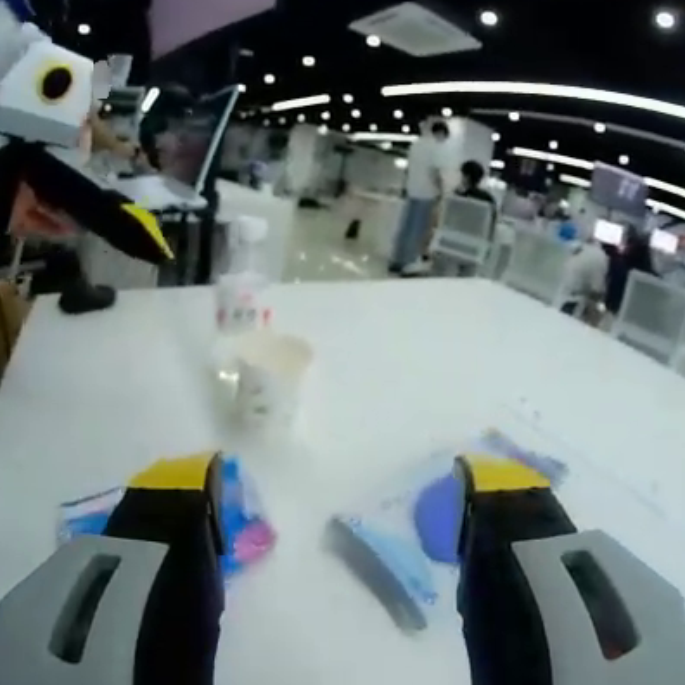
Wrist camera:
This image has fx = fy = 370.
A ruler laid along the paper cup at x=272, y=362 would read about 89 millimetres.
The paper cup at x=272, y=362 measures 52 millimetres across.
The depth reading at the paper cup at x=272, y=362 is 299 millimetres.
